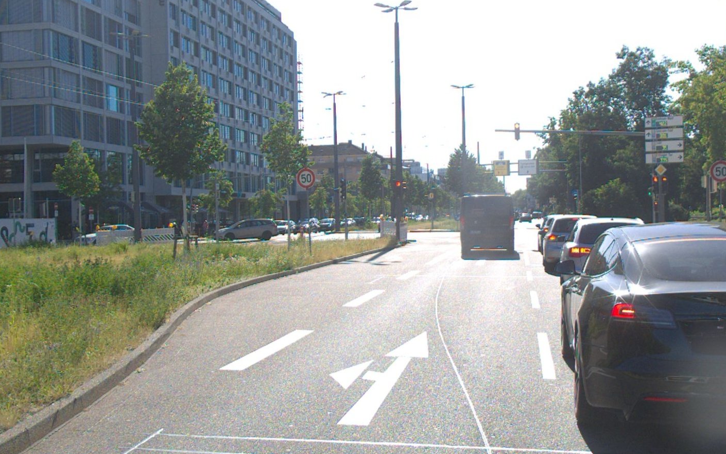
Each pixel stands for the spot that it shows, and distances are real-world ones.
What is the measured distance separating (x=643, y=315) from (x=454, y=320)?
6.85 metres

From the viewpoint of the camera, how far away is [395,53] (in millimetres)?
45065

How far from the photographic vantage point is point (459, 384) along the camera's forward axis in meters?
7.52

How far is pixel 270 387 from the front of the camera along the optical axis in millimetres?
7526

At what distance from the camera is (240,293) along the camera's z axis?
16343mm

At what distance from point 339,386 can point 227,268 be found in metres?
13.0

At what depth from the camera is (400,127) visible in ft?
148

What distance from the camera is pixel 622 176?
3129 inches

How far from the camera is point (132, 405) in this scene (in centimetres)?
699

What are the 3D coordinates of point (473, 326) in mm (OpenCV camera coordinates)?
(1527, 1319, 11526)

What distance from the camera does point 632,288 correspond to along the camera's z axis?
216 inches

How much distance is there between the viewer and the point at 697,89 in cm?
3105

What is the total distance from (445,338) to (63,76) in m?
70.0

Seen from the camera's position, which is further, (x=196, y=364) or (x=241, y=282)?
(x=241, y=282)

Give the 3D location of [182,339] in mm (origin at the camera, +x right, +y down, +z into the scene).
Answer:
(-2258, 1341, 10423)

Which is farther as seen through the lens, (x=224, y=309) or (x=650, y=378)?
(x=224, y=309)

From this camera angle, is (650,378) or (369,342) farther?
(369,342)

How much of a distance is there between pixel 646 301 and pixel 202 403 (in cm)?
367

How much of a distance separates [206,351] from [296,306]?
4453 millimetres

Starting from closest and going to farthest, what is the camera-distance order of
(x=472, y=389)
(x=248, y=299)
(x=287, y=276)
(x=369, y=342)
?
(x=472, y=389)
(x=369, y=342)
(x=248, y=299)
(x=287, y=276)

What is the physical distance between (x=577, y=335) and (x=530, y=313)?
4372mm

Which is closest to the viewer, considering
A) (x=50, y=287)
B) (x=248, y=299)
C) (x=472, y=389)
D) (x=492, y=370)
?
(x=472, y=389)

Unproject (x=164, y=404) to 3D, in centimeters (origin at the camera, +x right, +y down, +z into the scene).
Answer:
(-165, 140, 695)
